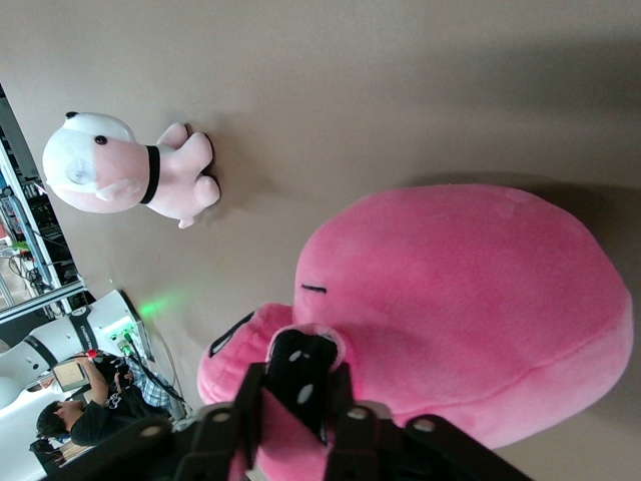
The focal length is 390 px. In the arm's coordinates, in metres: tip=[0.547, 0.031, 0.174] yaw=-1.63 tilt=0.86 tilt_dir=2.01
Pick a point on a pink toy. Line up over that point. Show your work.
Pink toy: at (96, 167)
Going straight down, the gripper lands at: (482, 243)
Error right in the image ~ -0.353 m
Error up in the image ~ 0.012 m
Image right, in the arm's axes = (cos(yaw), sin(yaw)) = (cos(-1.63), sin(-1.63)) = (-0.059, -0.998)
Image up, in the arm's axes = (-sin(yaw), cos(yaw)) = (0.998, -0.059)
Move = error right * image right + error up * image up = -0.353 * (-0.059, -0.998) + 0.012 * (0.998, -0.059) = (0.033, 0.352) m
Target = tip + move = (0.547, 0.031) + (0.033, 0.352) = (0.580, 0.383) m
Distance to move = sqrt(0.033**2 + 0.352**2) = 0.354 m
Already lined up (within 0.02 m)? 0.354 >= 0.02, so no
